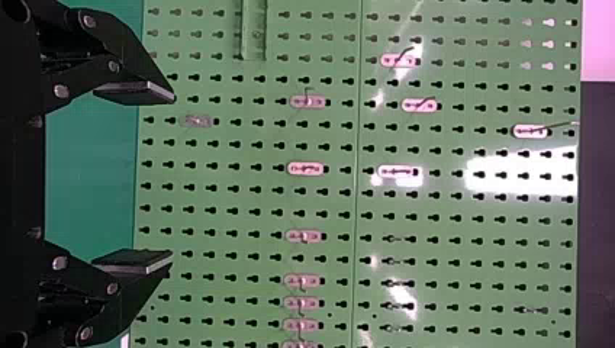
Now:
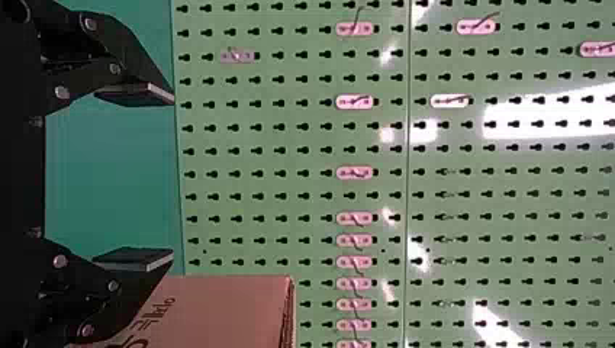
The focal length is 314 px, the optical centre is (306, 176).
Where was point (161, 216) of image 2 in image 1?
hidden
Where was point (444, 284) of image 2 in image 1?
out of view
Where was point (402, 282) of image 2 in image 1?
out of view
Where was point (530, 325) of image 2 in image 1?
out of view
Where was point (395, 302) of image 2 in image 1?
out of view
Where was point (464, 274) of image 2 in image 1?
out of view
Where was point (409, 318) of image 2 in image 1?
out of view
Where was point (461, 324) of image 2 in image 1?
out of view
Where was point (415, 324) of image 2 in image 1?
out of view
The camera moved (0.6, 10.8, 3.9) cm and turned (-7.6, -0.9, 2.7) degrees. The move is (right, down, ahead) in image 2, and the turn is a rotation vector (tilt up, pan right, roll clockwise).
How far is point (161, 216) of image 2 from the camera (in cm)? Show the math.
In image 1: hidden, so can't triangulate
Depth ≈ 79.0 cm
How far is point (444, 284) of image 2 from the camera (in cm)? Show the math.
In image 1: out of view, so can't triangulate
Depth ≈ 80.4 cm
